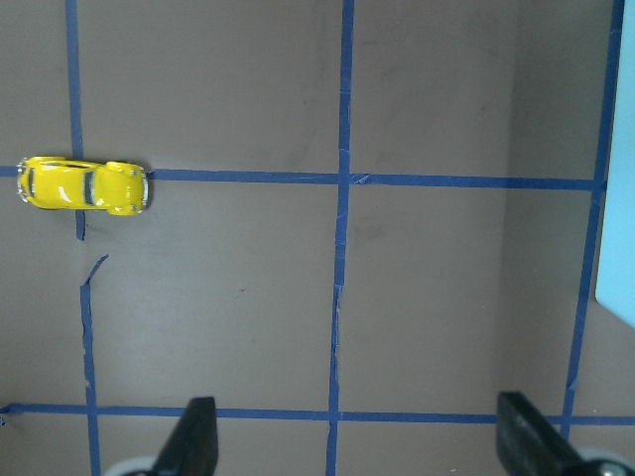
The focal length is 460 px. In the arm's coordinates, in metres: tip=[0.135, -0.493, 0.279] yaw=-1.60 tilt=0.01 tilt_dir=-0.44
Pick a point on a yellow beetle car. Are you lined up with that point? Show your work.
Yellow beetle car: pixel (52, 182)
Spot straight below the gripper: (332, 267)
Error right in the picture ≈ -0.243 m
Error up in the picture ≈ 0.086 m
Picture right, in the arm's axes = (cos(yaw), sin(yaw)) = (cos(-1.60), sin(-1.60)) = (-0.029, -1.000)
Picture up, in the arm's axes = (-sin(yaw), cos(yaw)) = (1.000, -0.029)
Move = error right × picture right + error up × picture up = -0.243 × (-0.029, -1.000) + 0.086 × (1.000, -0.029) = (0.093, 0.241) m
Target = tip + move = (0.135, -0.493) + (0.093, 0.241) = (0.228, -0.252) m
Length of the move = √(0.093² + 0.241²) = 0.258 m
Lined up (within 0.02 m)? 0.258 ≥ 0.02, so no
